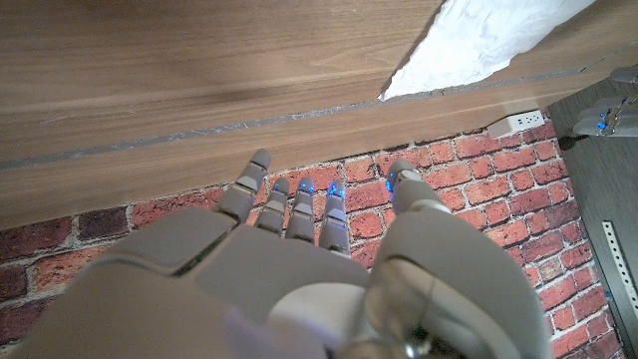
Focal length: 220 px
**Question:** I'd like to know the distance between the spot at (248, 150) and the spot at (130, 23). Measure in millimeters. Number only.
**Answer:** 242

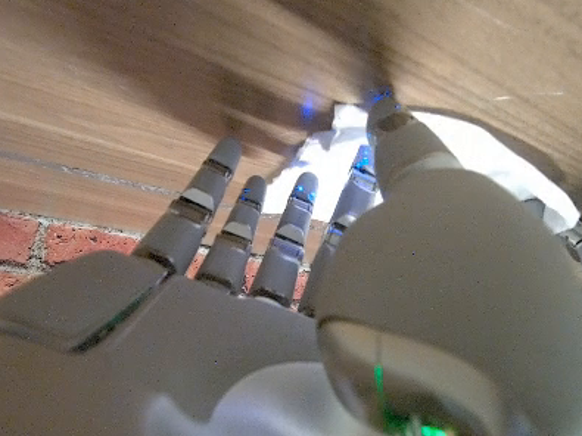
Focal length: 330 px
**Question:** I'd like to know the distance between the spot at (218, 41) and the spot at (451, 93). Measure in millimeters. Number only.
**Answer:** 85

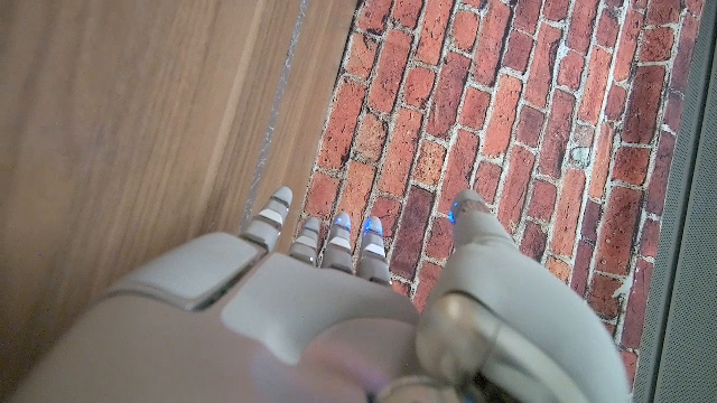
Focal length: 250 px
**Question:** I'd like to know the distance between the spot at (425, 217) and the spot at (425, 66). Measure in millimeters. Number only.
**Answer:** 312

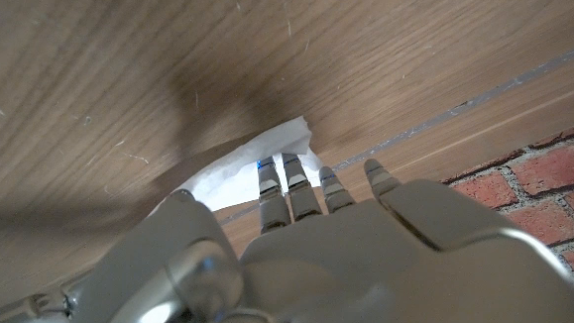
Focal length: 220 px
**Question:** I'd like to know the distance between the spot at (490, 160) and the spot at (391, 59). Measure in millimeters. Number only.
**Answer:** 413

